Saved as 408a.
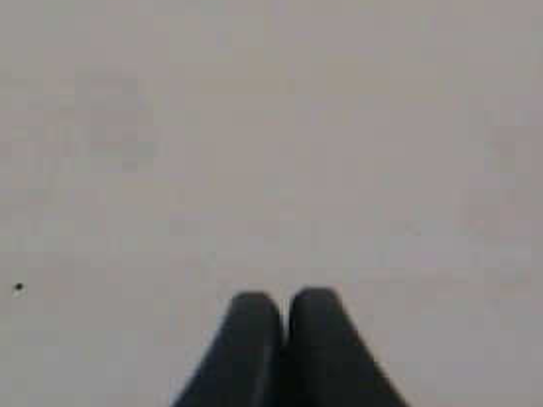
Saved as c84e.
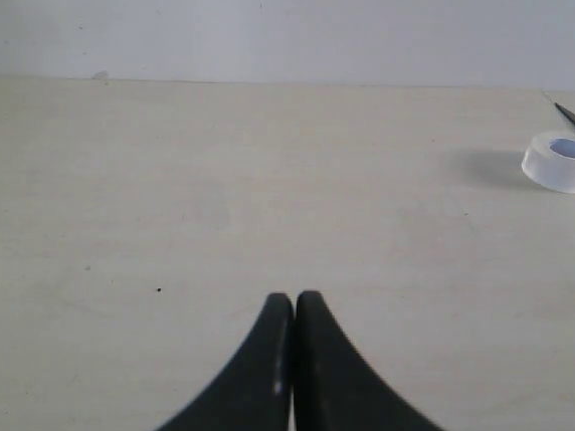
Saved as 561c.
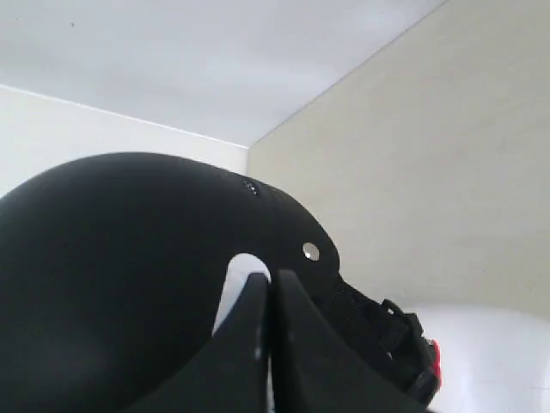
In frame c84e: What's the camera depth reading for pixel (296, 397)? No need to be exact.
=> around 103 mm
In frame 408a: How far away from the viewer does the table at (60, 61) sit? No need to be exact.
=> around 485 mm
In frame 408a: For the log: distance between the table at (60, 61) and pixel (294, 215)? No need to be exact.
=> around 161 mm
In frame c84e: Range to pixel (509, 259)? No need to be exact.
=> around 401 mm
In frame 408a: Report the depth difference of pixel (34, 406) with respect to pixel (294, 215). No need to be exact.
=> around -74 mm
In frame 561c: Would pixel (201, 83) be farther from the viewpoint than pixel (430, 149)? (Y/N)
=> Y
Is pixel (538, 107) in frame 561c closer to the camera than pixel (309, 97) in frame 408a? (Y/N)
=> Y
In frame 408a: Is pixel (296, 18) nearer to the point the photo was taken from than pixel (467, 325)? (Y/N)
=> N
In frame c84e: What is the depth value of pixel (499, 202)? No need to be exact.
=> around 465 mm
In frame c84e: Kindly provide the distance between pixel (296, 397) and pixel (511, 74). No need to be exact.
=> around 677 mm
